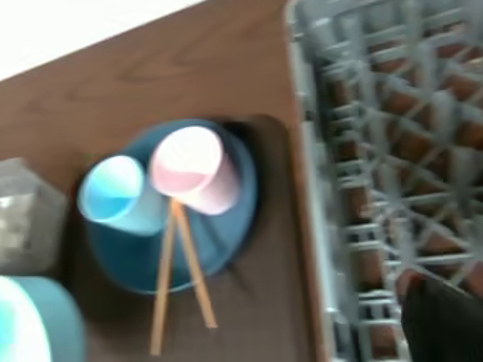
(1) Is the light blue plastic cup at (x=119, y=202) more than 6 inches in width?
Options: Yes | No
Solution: No
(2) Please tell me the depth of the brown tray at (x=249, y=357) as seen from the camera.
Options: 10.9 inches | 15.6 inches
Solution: 15.6 inches
